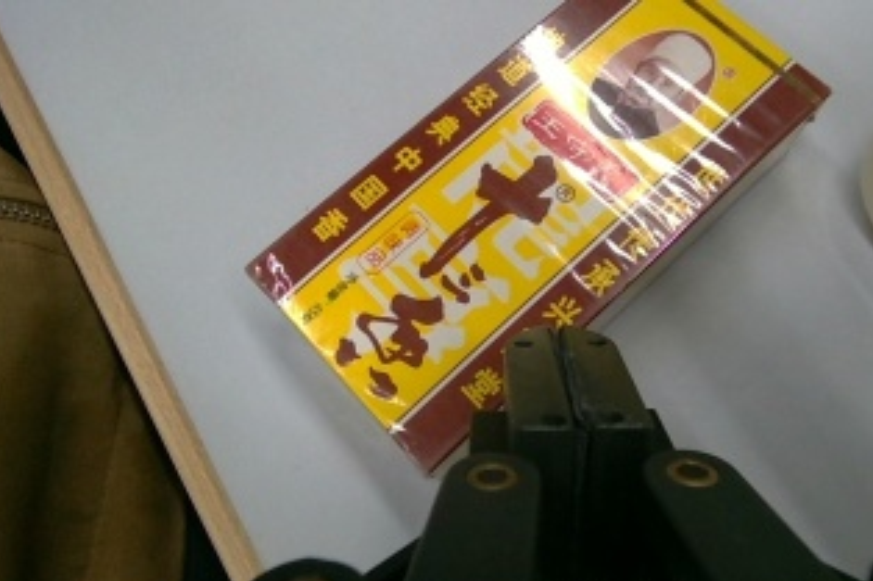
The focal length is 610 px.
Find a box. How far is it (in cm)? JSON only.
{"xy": [537, 198], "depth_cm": 12.9}
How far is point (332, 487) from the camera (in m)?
0.14
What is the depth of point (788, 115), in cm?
13.2
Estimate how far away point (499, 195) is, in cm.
12.9
